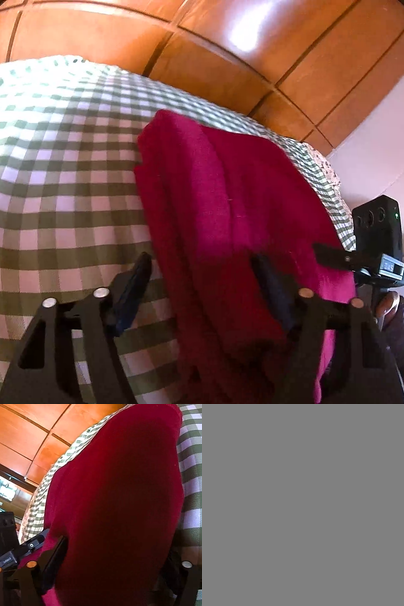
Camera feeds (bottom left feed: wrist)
Q: Say the depth of the point at (50, 463).
A: The distance from the camera to the point at (50, 463) is 82.8 cm.
Q: Find the distance between the point at (79, 427) and the camera.
A: The distance between the camera and the point at (79, 427) comes out to 52.0 cm.
Q: Which sits closer to the camera, the point at (25, 499) or the point at (120, 599), in this frame?
A: Of the point at (25, 499) and the point at (120, 599), the one in front from the camera's view is the point at (120, 599).
Q: Quick check: how far is the point at (79, 427) from the point at (115, 491)?
A: The real-world distance between the point at (79, 427) and the point at (115, 491) is approximately 56.5 cm.
Q: how far is it the point at (182, 552) to the point at (47, 441)
A: The direct distance between the point at (182, 552) and the point at (47, 441) works out to 76.6 cm.
Q: Find out if the point at (182, 552) is farther than 20 cm from the camera
A: No
Q: Assess if the point at (47, 441) is at a larger distance from the camera than the point at (115, 491).
A: Yes
Q: Give the 3D distance separating the point at (50, 463) and the point at (120, 599).
A: Measured in 3D, the distance from the point at (50, 463) to the point at (120, 599) is 91.1 cm.
